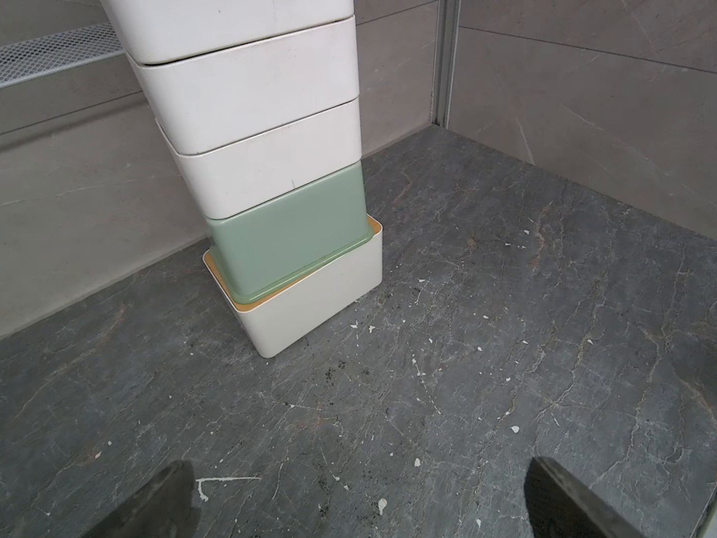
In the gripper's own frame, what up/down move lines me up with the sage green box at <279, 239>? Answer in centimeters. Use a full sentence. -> The up/down move of the end effector in its own frame that lines it up with the sage green box at <279, 239> is 3.0 centimeters down.
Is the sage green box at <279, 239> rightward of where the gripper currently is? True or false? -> false
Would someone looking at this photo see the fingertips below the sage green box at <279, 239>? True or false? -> True.
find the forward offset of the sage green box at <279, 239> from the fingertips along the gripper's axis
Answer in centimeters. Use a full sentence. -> The approach-axis offset between the TCP and the sage green box at <279, 239> is 28.5 centimeters.
